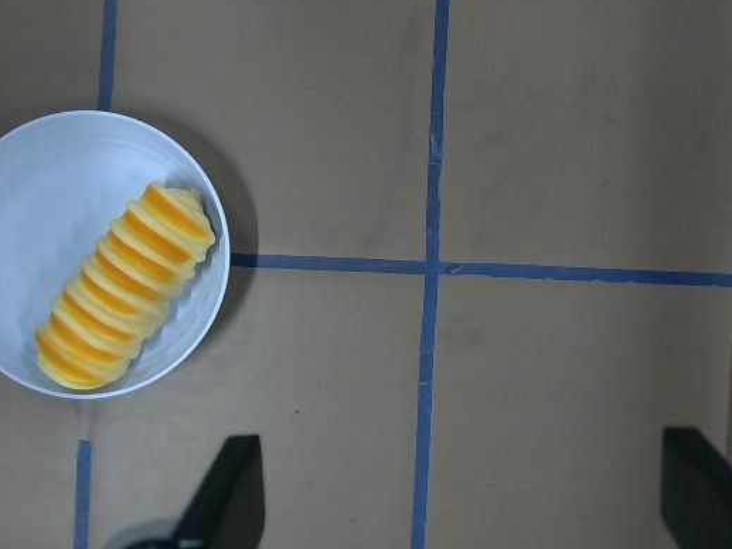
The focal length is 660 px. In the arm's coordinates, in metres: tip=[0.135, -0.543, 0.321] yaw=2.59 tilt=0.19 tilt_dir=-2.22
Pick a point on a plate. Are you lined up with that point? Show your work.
Plate: at (43, 194)
Spot straight below the gripper: (420, 321)
Offset right in the picture: about -0.274 m
Offset up in the picture: about 0.099 m
Picture right, in the arm's axes = (cos(yaw), sin(yaw)) = (cos(2.59), sin(2.59)) = (-0.852, 0.524)
Picture up, in the arm's axes = (-sin(yaw), cos(yaw)) = (-0.524, -0.852)
Move = offset right * picture right + offset up * picture up = -0.274 * (-0.852, 0.524) + 0.099 * (-0.524, -0.852) = (0.182, -0.228) m
Target = tip + move = (0.135, -0.543) + (0.182, -0.228) = (0.317, -0.771) m
Length of the move = sqrt(0.182^2 + (-0.228)^2) = 0.292 m
Lined up (within 0.02 m)? 0.292 >= 0.02, so no
